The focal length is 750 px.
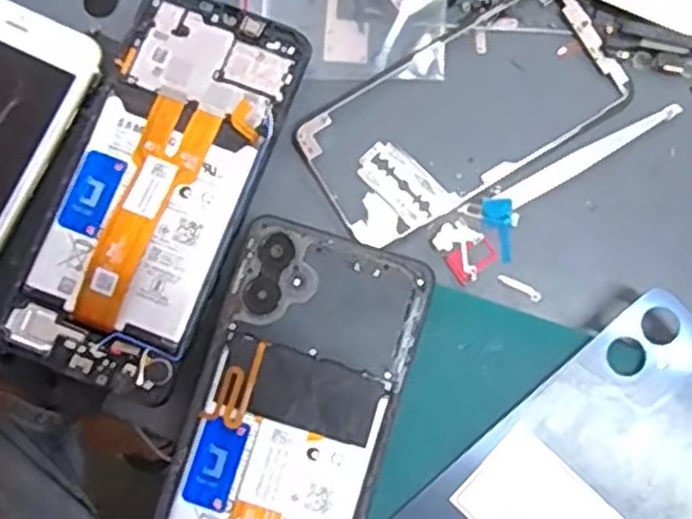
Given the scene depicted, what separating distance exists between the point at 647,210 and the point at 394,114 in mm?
117

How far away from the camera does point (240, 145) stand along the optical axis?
1.011ft

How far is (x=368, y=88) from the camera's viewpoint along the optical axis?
0.326m

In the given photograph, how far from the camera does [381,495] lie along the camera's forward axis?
11.51 inches

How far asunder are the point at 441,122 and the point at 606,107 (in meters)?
0.072

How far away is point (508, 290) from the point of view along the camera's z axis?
1.054 feet

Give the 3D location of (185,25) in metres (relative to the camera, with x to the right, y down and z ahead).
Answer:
(-0.068, -0.100, 0.317)

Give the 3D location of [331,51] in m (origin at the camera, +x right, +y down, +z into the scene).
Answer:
(-0.006, -0.093, 0.333)

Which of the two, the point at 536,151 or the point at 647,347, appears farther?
the point at 536,151

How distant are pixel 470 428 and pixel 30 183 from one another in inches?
8.00

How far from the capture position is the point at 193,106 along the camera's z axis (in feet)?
1.017

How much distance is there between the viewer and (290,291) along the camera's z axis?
0.975ft

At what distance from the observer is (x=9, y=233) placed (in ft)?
1.008

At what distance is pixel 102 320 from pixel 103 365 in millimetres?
18

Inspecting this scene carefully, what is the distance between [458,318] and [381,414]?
0.049 metres

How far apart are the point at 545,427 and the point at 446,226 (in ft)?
0.297

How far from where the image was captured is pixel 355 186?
1.073 ft

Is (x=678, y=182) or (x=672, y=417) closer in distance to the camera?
(x=672, y=417)

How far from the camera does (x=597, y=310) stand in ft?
1.056

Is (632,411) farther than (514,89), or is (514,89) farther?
(514,89)

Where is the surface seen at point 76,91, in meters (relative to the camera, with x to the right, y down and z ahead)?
(-0.112, -0.070, 0.312)
